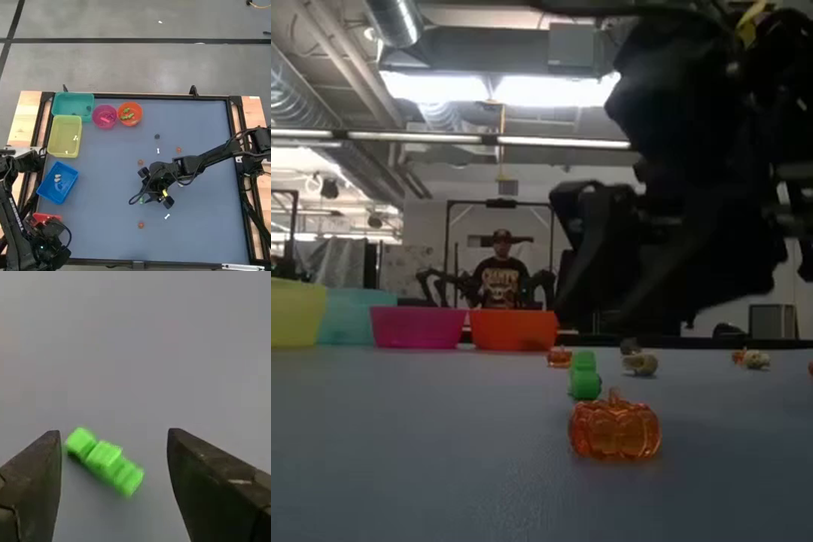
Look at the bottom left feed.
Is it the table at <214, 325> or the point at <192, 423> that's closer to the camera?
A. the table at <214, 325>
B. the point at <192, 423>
B
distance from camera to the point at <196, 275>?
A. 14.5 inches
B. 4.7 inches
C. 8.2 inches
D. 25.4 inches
C
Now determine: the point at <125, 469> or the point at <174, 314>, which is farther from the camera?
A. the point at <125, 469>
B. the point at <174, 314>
B
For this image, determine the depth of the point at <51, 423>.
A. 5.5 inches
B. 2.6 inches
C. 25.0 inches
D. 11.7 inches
A
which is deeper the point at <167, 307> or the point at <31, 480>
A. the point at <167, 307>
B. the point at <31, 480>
A
